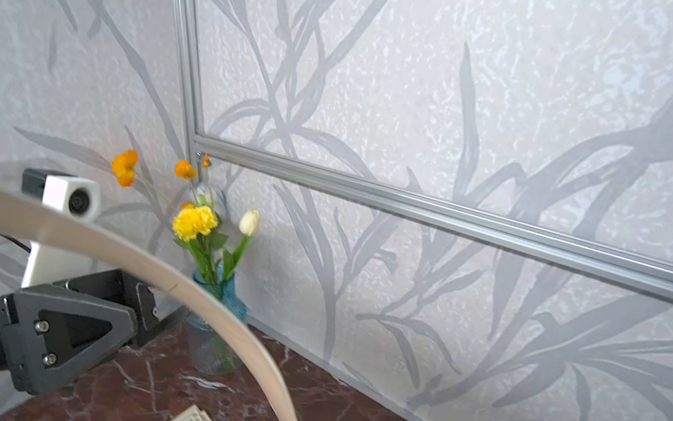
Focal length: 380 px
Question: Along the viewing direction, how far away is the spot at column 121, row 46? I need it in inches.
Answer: 28.3 in

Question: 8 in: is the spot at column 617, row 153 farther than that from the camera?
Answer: Yes

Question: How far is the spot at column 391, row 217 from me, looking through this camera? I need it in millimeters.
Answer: 667 mm

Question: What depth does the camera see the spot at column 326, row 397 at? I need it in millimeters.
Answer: 720 mm

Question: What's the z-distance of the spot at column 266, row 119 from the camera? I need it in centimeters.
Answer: 76.4 cm

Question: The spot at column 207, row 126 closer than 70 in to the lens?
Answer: Yes

